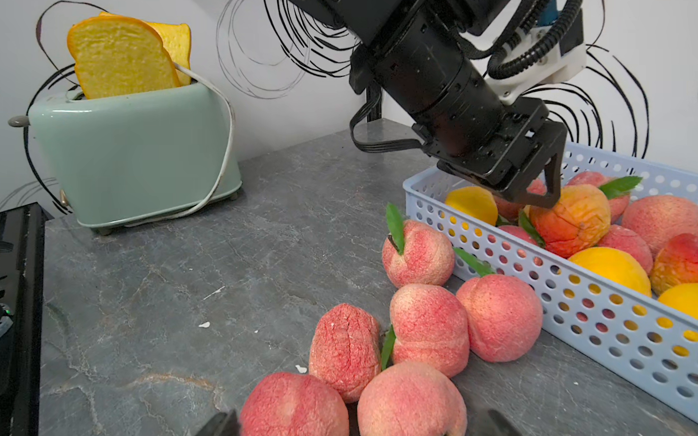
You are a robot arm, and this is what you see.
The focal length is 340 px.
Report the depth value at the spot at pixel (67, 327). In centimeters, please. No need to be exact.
35
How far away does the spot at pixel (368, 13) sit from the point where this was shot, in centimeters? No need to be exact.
21
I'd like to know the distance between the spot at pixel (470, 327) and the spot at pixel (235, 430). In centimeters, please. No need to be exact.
23
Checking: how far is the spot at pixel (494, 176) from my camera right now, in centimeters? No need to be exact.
25
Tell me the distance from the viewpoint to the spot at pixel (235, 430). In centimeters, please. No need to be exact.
9
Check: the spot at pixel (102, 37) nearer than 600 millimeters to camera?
Yes.
